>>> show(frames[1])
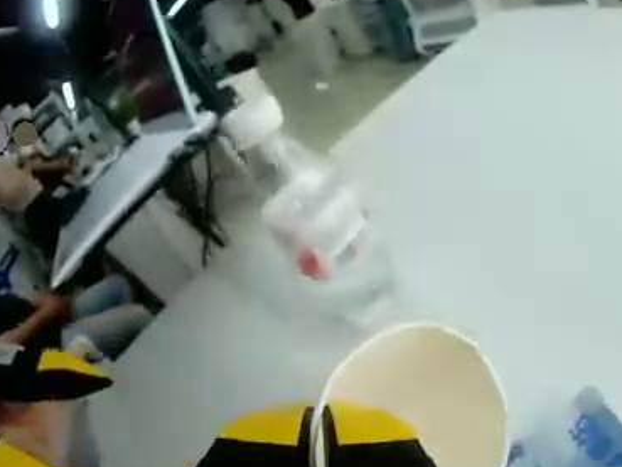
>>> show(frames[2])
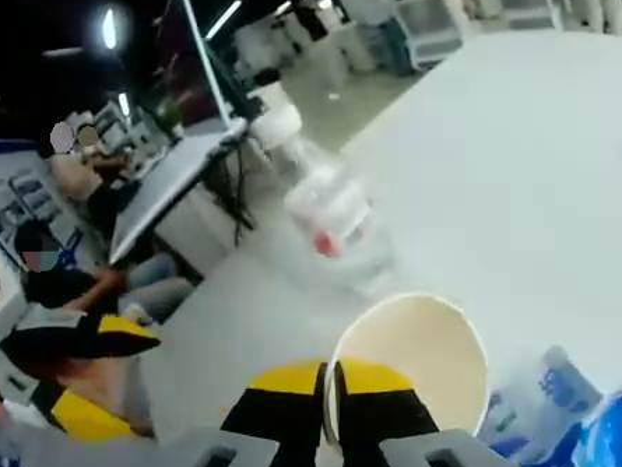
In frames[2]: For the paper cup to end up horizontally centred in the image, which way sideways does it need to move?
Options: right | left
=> left
